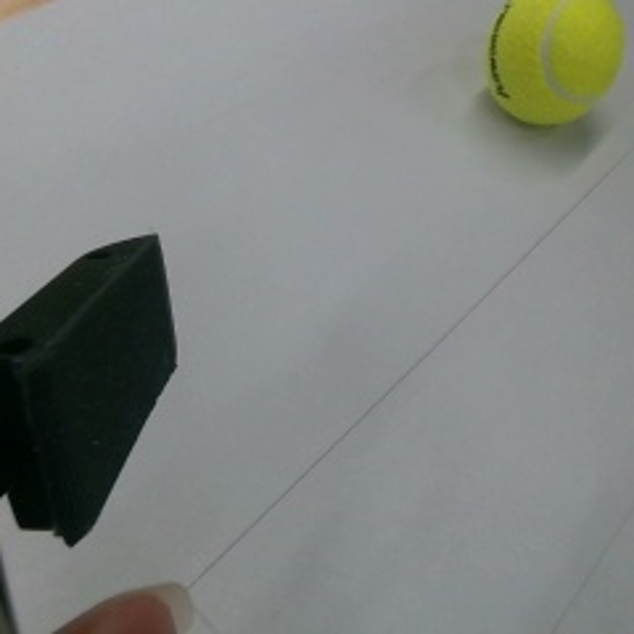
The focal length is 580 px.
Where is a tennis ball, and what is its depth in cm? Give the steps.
Location: (553, 59)
Opposite edges: (490, 62), (619, 62)
Apparent size = 619 - 490 = 129 px
Actual size ≈ 5.9 cm
Distance = focal length × actual size / apparent size = 580 × 5.9 / 129 = 26.5 cm
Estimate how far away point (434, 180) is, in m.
0.277
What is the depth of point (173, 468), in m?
0.194
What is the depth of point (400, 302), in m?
0.239
